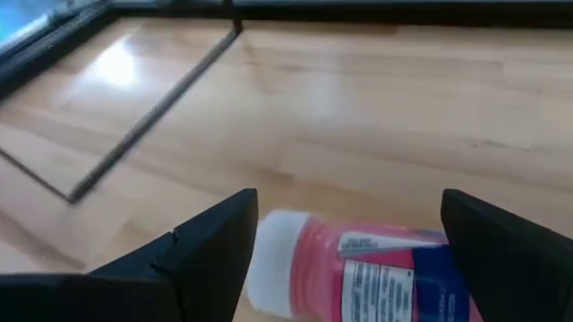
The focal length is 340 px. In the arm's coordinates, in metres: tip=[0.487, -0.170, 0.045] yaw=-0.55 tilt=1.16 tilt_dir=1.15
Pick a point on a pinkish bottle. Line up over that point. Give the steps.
Pinkish bottle: pixel (362, 275)
Spot straight below the gripper: (363, 227)
Error right in the picture ≈ -0.002 m
Error up in the picture ≈ -0.016 m
Picture right, in the arm's axes = (cos(yaw), sin(yaw)) = (cos(-0.55), sin(-0.55)) = (0.853, -0.523)
Picture up, in the arm's axes = (-sin(yaw), cos(yaw)) = (0.523, 0.853)
Move = error right · picture right + error up · picture up = -0.002 · (0.853, -0.523) + (-0.016) · (0.523, 0.853) = (-0.010, -0.013) m
Goal = tip + move = (0.487, -0.170) + (-0.010, -0.013) = (0.477, -0.183) m
Distance to move = √((-0.010)² + (-0.013)²) = 0.016 m
Already lined up (within 0.02 m)? 0.016 < 0.02, so yes
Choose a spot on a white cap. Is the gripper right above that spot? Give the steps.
White cap: pixel (280, 226)
Spot straight below the gripper: (363, 227)
Error right in the picture ≈ -0.032 m
Error up in the picture ≈ 0.006 m
Picture right, in the arm's axes = (cos(yaw), sin(yaw)) = (cos(-0.55), sin(-0.55)) = (0.853, -0.523)
Picture up, in the arm's axes = (-sin(yaw), cos(yaw)) = (0.523, 0.853)
Move = error right · picture right + error up · picture up = -0.032 · (0.853, -0.523) + 0.006 · (0.523, 0.853) = (-0.024, 0.022) m
Goal = tip + move = (0.487, -0.170) + (-0.024, 0.022) = (0.463, -0.148) m
Distance to move = √((-0.024)² + 0.022²) = 0.033 m
Lined up (within 0.02 m)? 0.033 ≥ 0.02, so no
